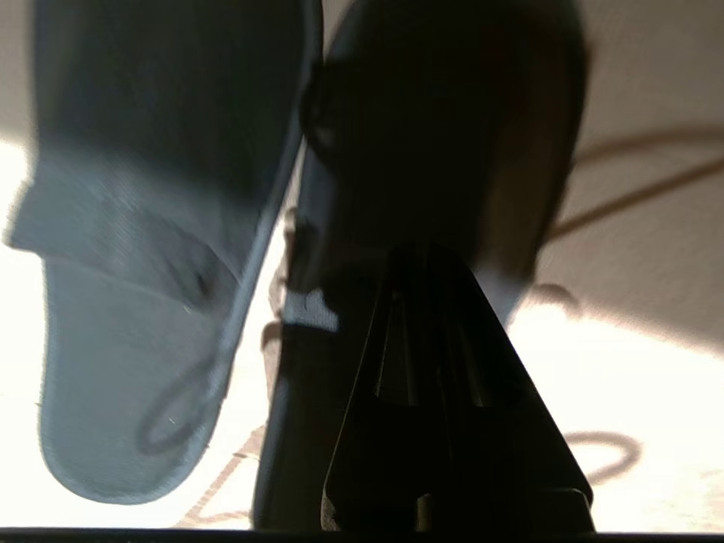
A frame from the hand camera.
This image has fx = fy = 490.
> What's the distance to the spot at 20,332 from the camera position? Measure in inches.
9.6
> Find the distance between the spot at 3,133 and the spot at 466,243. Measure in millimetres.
215
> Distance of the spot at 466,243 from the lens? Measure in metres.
0.228
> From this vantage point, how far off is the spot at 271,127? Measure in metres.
0.215
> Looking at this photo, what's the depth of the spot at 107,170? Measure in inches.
8.6
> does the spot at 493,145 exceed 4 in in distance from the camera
yes
